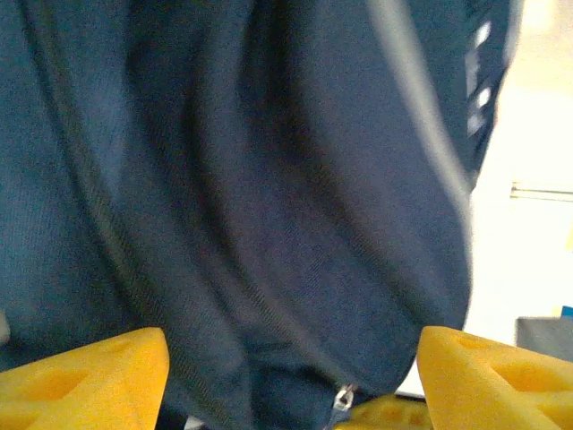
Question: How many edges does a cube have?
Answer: Twelve edges

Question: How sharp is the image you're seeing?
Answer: Rather soft and blurry

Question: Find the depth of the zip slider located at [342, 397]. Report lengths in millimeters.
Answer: 176

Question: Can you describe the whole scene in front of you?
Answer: Folded dark blue fabric, possibly a garment or bag, fills most of the view, with grey strips running along it and a shiny metal zip pull near the bottom. Two yellow gripper fingers reach in from the lower corners. On the right there is a bright, pale background with a grey object at the edge.

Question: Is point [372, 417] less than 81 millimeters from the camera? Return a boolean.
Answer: False

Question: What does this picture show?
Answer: It shows a close-up of dark navy fabric with a zip, seen between the yellow fingers of my gripper.

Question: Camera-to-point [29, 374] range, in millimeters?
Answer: 68

